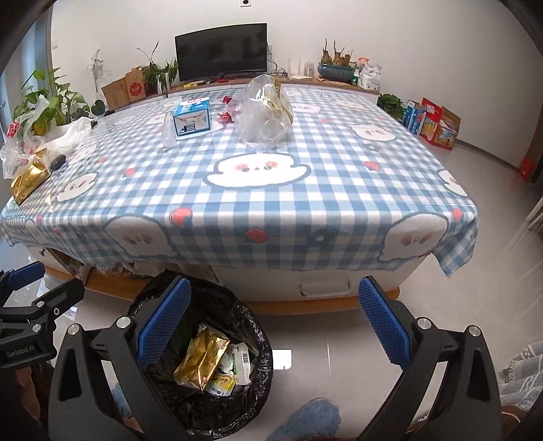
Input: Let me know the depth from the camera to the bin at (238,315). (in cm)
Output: The depth of the bin at (238,315) is 32.5cm.
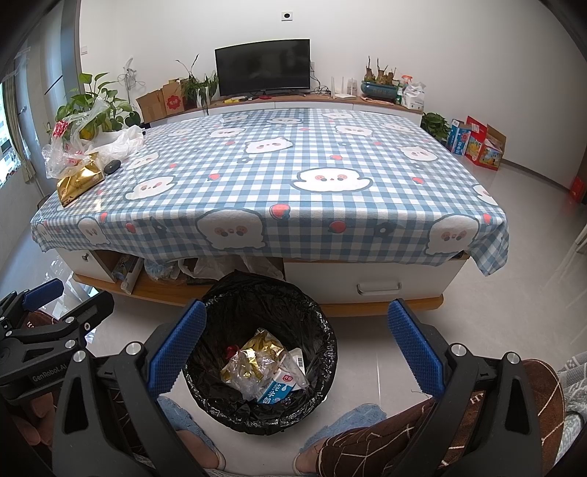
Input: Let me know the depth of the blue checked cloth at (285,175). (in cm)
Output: The depth of the blue checked cloth at (285,175) is 35.5cm.
